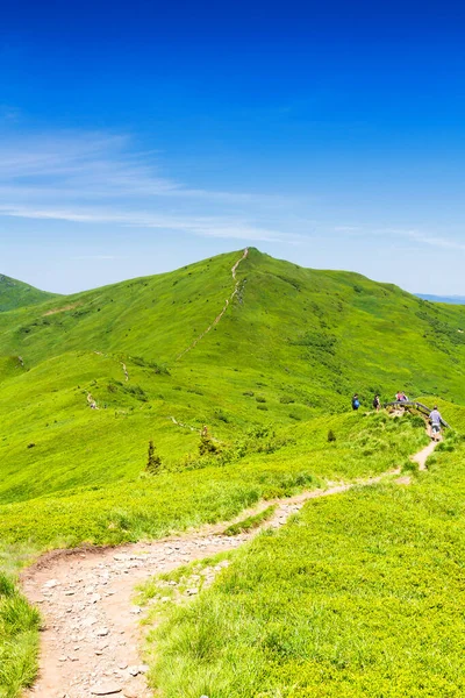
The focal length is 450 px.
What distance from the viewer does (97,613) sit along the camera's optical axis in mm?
13805

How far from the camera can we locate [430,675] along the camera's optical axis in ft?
33.1

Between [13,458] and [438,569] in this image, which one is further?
[13,458]

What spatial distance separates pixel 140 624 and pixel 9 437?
72.7 m

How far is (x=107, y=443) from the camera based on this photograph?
200ft

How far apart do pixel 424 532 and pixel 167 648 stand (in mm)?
12662

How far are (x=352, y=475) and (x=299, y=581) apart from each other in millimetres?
17277

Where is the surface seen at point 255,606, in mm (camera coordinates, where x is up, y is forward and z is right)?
(-7499, 13117, 660)

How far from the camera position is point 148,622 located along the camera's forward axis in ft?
43.1

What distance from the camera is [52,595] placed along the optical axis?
49.3 feet

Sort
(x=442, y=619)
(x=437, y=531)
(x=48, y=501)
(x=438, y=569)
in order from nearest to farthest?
(x=442, y=619) → (x=438, y=569) → (x=437, y=531) → (x=48, y=501)

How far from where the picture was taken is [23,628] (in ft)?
40.2

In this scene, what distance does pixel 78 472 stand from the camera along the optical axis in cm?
5434

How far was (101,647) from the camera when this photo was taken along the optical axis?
12.0 meters

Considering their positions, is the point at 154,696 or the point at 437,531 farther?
the point at 437,531

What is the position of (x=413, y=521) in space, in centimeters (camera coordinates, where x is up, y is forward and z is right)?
(-775, 2022, 811)

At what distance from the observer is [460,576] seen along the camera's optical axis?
50.5ft

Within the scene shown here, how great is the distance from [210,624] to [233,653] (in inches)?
50.7

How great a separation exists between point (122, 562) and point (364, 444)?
79.8ft

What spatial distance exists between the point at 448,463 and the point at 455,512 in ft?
31.2

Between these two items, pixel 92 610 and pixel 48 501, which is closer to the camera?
pixel 92 610

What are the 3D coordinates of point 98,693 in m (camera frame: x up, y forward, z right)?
(-7.88, 10.30, -3.07)

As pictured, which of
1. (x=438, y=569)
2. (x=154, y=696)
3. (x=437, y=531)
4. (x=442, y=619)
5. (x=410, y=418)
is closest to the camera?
(x=154, y=696)
